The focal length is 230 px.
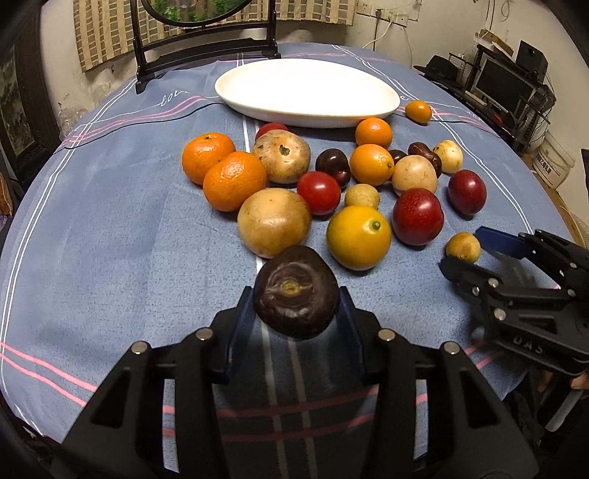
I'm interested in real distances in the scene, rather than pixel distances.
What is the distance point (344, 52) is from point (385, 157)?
57.7 centimetres

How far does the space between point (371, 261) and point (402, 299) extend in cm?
3.5

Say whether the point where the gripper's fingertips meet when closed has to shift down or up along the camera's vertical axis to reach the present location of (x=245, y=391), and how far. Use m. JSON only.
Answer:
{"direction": "down", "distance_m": 0.041}

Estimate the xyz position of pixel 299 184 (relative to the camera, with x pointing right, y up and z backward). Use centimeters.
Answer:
(0.3, 3.4, -15.0)

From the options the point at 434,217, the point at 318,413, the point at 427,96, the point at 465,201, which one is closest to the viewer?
the point at 318,413

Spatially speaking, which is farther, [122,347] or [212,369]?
[122,347]

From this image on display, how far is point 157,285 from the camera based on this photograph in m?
0.122

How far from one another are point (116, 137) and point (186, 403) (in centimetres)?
33.7

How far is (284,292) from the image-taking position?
10.6cm

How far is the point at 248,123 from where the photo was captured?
0.742 feet

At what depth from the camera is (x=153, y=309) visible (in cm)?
11.2

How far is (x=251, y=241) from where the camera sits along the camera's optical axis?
12.6 centimetres

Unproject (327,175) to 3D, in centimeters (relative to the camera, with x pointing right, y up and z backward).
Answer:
(2.3, 4.0, -15.1)

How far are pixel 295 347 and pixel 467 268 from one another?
0.387ft

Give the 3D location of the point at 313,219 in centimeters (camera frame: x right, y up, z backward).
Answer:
(1.4, 1.0, -16.0)

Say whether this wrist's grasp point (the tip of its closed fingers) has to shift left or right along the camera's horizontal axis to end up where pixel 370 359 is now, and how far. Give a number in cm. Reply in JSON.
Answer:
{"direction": "right", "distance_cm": 2.6}

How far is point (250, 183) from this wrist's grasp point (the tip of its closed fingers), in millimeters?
72

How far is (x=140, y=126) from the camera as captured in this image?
235 millimetres

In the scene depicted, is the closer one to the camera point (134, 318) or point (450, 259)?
point (134, 318)

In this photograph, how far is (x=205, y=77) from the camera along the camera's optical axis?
1.100 feet

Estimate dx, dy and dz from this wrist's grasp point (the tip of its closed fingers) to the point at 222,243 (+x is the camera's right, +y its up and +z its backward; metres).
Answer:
(-0.047, 0.029, -0.012)

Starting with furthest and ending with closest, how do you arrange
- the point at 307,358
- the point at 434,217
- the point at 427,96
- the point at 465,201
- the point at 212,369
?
the point at 427,96 > the point at 465,201 > the point at 434,217 > the point at 307,358 > the point at 212,369

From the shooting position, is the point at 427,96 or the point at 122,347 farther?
the point at 427,96

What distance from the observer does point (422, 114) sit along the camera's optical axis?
260 millimetres

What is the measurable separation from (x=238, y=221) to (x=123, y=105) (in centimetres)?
42.8

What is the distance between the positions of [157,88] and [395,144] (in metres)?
0.453

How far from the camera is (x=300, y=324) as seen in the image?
0.323ft
